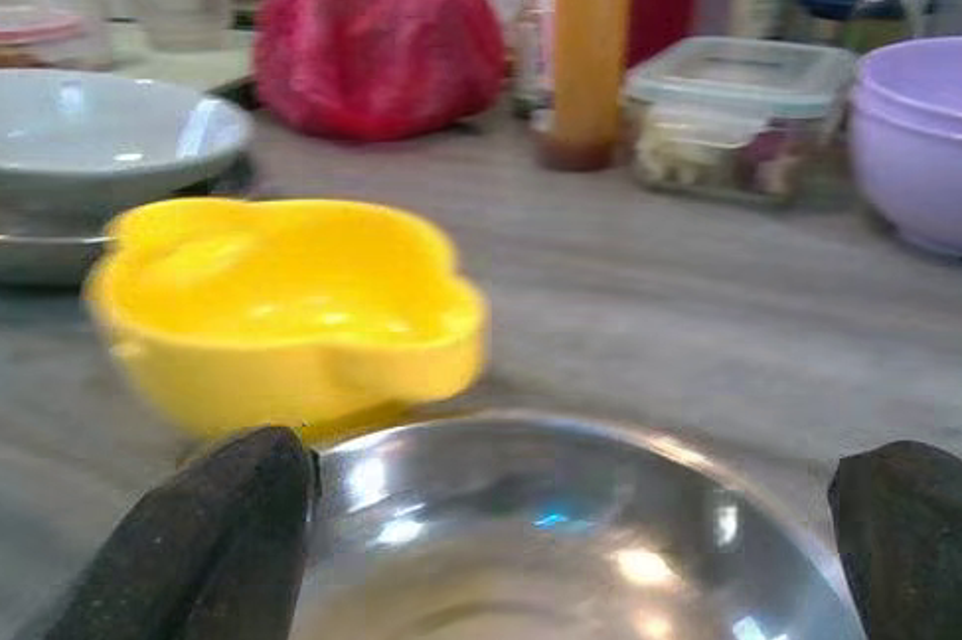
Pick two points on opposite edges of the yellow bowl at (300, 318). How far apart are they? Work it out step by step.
Physical span ≈ 11.2 cm
Edge pixels: (93, 318), (482, 318)
Span in the image = 482 − 93 = 389 px
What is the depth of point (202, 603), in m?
0.06
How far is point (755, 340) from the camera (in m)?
0.33
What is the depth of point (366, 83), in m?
0.51
